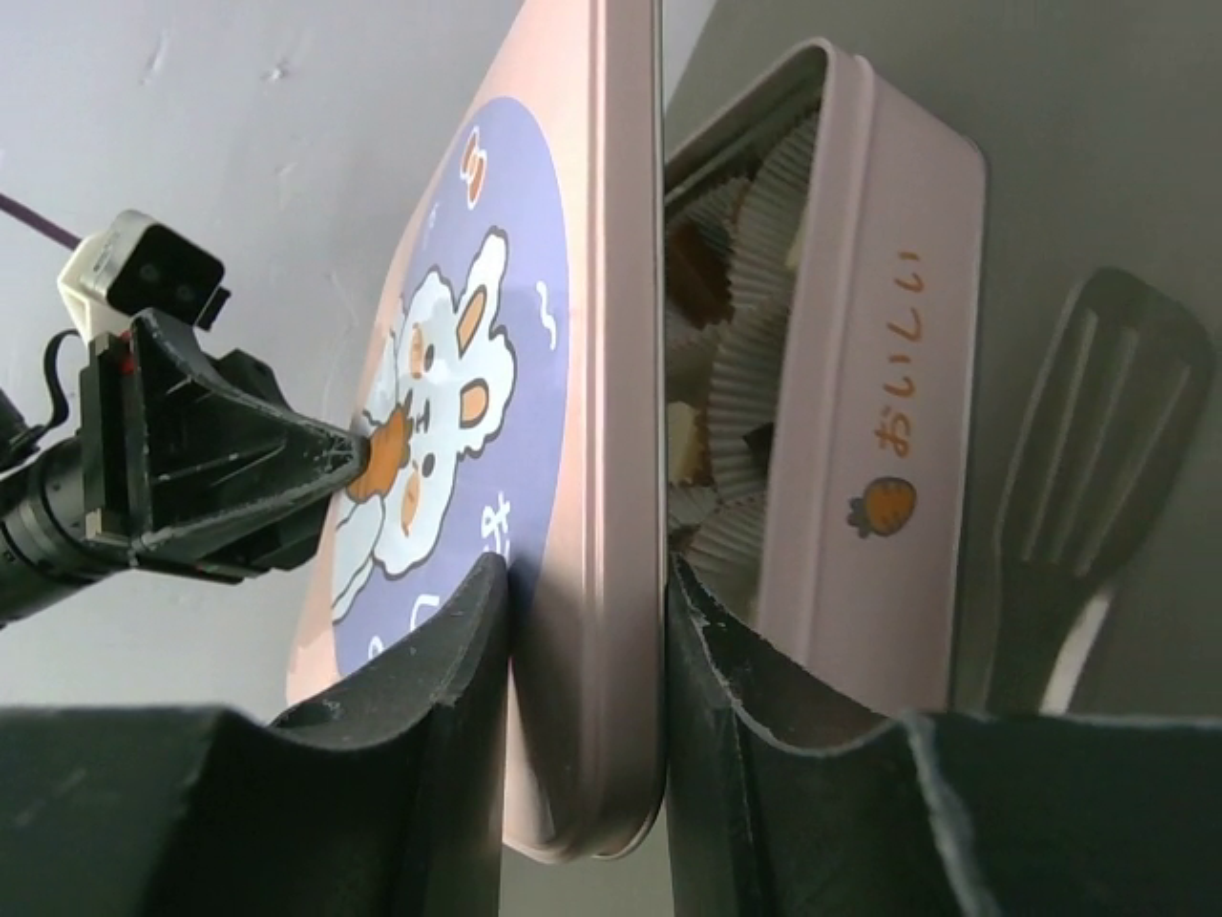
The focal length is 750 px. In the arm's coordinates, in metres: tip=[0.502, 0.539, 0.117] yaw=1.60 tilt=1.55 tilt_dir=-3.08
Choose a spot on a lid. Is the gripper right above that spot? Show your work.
Lid: pixel (506, 411)
Spot straight below the gripper: (787, 629)
Offset right in the image ~ 0.007 m (measured in the arm's xy plane; from this camera angle, the point appears left of the landing spot)
Offset up in the image ~ 0.025 m
Image right, in the arm's axes = (cos(yaw), sin(yaw)) = (cos(1.60), sin(1.60)) = (-0.029, 1.000)
Image up, in the arm's axes = (-sin(yaw), cos(yaw)) = (-1.000, -0.029)
Move = offset right * image right + offset up * image up = 0.007 * (-0.029, 1.000) + 0.025 * (-1.000, -0.029) = (-0.025, 0.006) m
Target = tip + move = (0.502, 0.539) + (-0.025, 0.006) = (0.477, 0.545) m
Length of the move = sqrt((-0.025)**2 + 0.006**2) = 0.026 m
Lined up (within 0.02 m)? 0.026 >= 0.02, so no
